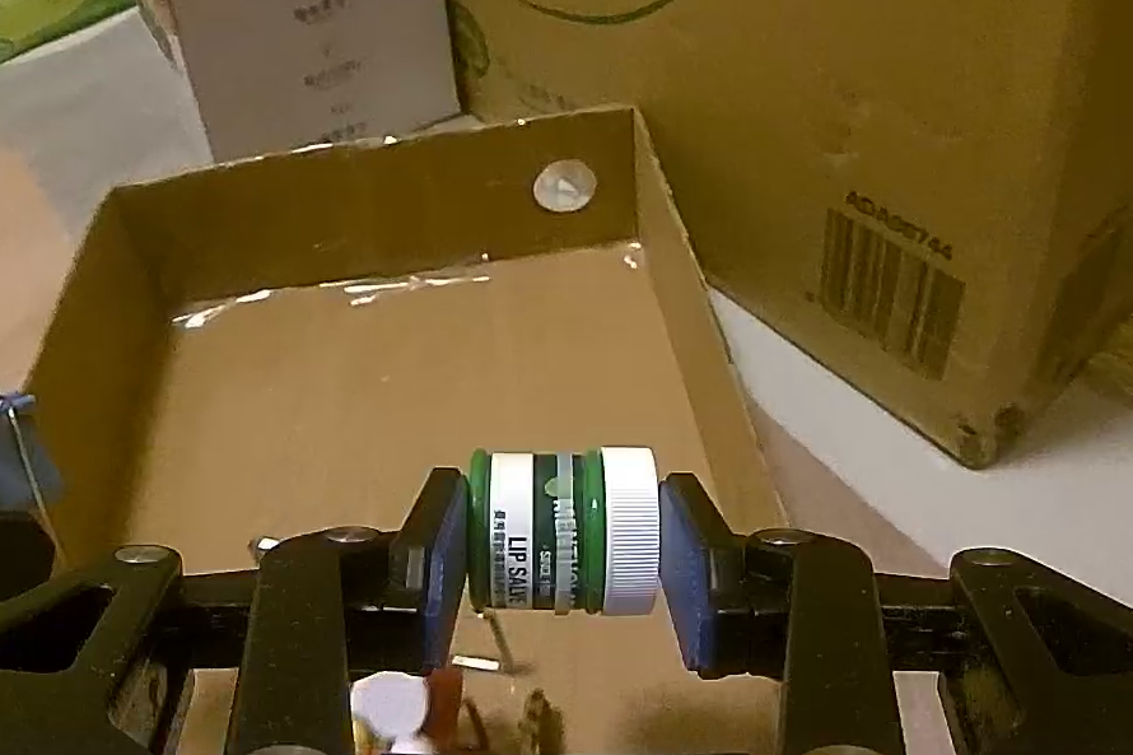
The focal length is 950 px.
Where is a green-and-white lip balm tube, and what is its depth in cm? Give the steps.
Pixel: (562, 532)
Edges: (563, 452), (563, 613)
Apparent span = 613 - 452 = 161 px
Physical span ≈ 2.2 cm
Distance = focal length × physical span / apparent span = 950 × 2.2 / 161 = 13.0 cm
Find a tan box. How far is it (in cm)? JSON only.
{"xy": [271, 343], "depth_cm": 36.3}
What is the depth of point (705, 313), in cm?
28.1
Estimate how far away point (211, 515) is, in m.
0.30
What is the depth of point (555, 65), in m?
0.40
